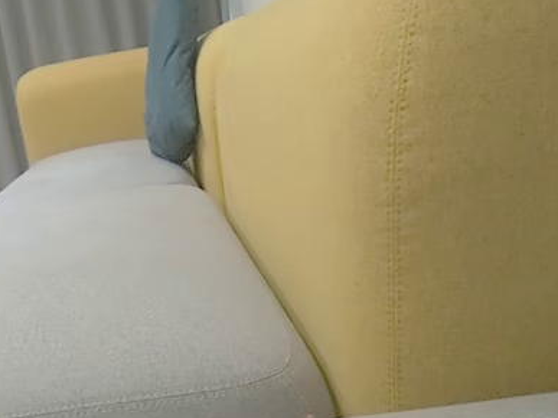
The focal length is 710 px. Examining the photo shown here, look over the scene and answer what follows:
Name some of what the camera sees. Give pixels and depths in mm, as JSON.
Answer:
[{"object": "yellow backrest", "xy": [492, 143], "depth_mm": 540}]

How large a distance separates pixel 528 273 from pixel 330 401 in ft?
0.677

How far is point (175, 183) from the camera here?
5.312ft

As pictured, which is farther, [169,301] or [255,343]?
[169,301]

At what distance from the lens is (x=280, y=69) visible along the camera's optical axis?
2.792 feet

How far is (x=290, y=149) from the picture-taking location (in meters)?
0.790

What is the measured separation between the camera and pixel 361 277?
594mm

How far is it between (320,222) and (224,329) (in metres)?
0.137

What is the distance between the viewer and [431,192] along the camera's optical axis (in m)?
0.545

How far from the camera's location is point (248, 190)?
113.4 centimetres

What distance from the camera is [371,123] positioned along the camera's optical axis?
0.564 meters

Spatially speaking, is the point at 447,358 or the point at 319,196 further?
the point at 319,196

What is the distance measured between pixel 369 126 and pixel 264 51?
0.435 m

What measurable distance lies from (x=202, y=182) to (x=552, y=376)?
4.583 ft

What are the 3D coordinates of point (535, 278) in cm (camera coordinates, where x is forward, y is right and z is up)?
(56.0, 18.4, -5.4)

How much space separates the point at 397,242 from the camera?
0.561m

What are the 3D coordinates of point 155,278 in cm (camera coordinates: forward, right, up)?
(84.9, -14.6, -8.0)
